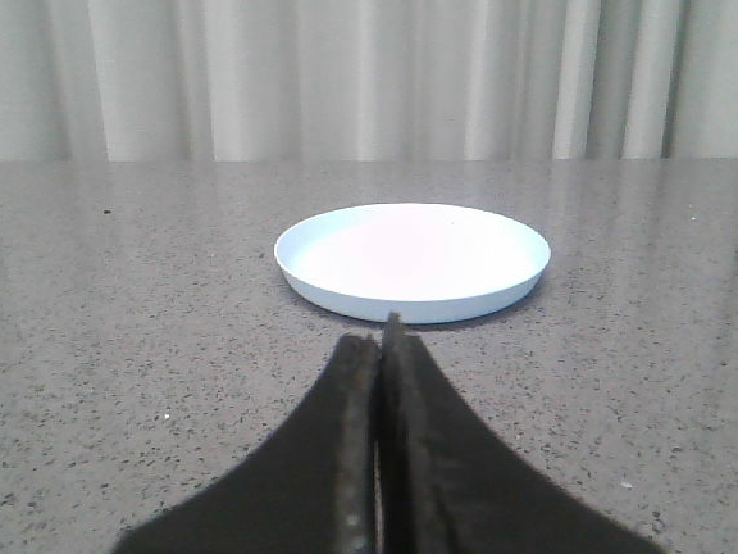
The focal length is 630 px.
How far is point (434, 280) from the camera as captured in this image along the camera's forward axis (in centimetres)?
41.9

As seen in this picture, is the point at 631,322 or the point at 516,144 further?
the point at 516,144

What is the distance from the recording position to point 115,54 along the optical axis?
705 millimetres

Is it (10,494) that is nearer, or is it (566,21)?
(10,494)

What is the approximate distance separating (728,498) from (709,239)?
0.305 metres

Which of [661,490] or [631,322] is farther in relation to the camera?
[631,322]

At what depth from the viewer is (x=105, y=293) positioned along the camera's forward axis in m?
0.409

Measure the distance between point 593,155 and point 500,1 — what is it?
226 mm

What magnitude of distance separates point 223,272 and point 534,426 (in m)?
0.246

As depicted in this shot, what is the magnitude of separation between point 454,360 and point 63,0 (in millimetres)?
636

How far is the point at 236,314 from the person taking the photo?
377 millimetres

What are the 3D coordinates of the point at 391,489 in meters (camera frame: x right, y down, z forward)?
(0.003, 0.031, 0.095)

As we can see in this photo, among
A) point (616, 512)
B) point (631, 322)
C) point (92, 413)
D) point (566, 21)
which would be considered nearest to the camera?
point (616, 512)

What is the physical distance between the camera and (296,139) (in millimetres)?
760

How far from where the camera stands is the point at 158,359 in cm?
33.2

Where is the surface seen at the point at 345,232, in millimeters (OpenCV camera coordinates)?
(-19, -35, 493)

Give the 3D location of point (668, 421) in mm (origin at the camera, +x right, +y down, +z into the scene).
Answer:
(130, 62, 277)

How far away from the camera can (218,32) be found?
69.5cm

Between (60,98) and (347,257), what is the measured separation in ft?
1.592

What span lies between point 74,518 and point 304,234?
0.880ft

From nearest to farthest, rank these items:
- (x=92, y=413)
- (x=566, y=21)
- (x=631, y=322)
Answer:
(x=92, y=413) → (x=631, y=322) → (x=566, y=21)

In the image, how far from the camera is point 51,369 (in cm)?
32.4

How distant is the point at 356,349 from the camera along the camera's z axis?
0.115 meters
